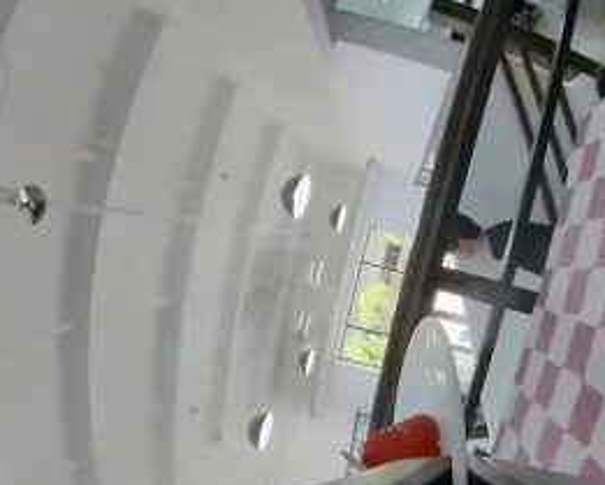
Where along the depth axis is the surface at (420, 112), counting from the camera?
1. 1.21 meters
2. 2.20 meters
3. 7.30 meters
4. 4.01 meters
4
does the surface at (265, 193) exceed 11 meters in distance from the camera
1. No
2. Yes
1
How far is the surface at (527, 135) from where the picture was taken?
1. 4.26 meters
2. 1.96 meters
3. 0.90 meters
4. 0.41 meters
2
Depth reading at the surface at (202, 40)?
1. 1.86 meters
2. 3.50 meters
2
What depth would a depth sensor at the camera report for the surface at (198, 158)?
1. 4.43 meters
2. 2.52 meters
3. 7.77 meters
1
